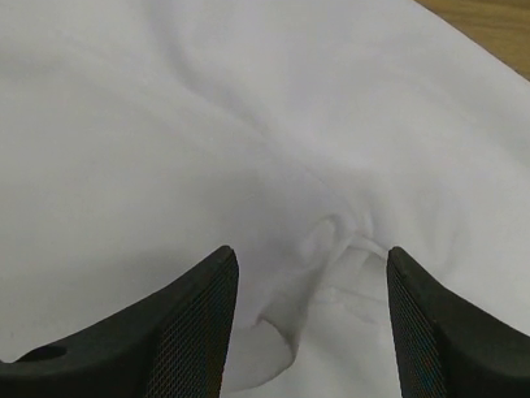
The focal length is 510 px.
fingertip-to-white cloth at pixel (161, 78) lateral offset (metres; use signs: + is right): -0.054
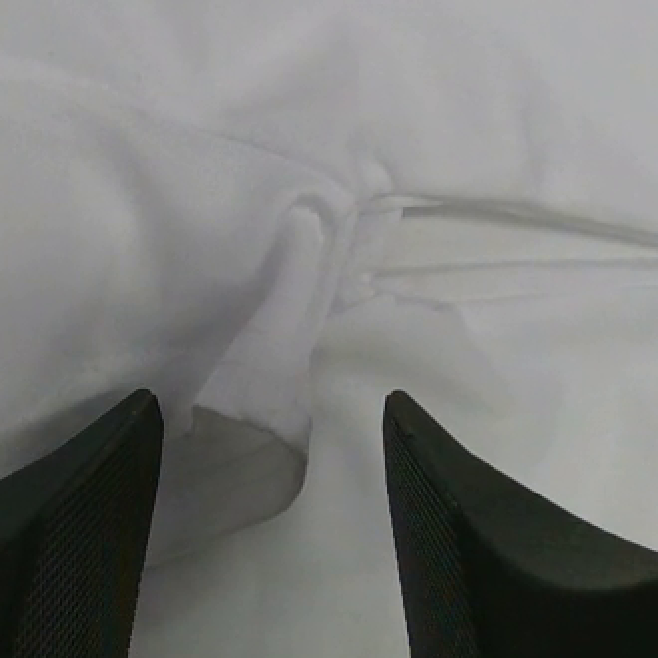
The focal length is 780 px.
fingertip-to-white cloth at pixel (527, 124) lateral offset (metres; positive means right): 0.062
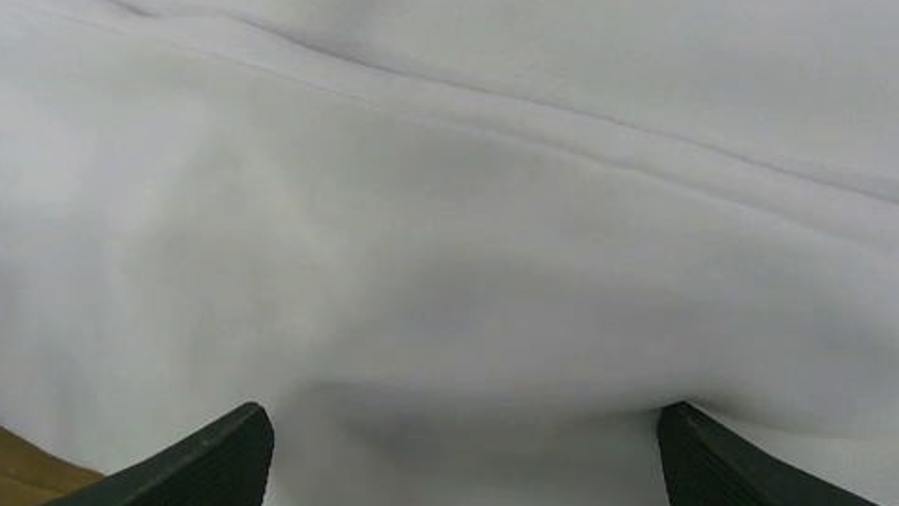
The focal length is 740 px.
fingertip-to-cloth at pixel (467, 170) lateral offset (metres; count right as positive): 0.002
